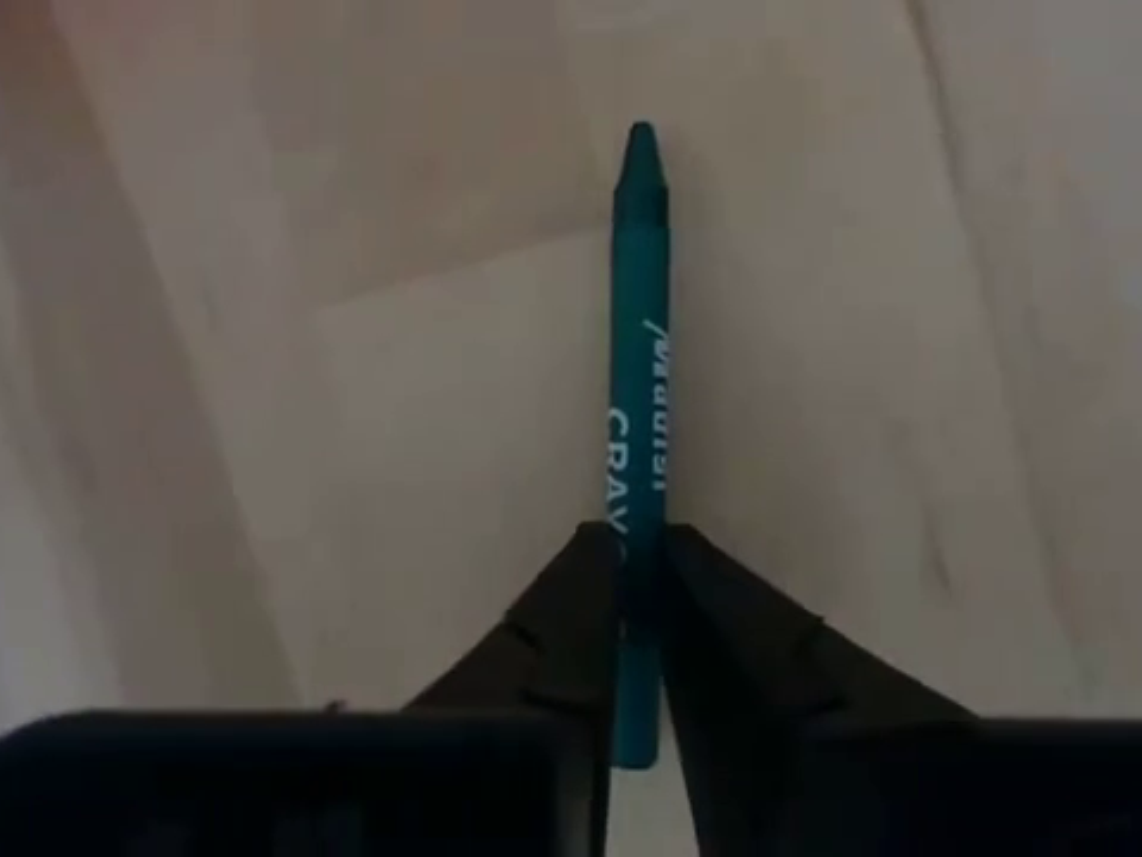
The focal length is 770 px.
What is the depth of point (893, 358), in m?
0.098
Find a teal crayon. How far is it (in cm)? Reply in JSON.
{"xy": [641, 201], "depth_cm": 9.4}
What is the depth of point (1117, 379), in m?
0.096
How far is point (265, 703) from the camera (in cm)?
11.0
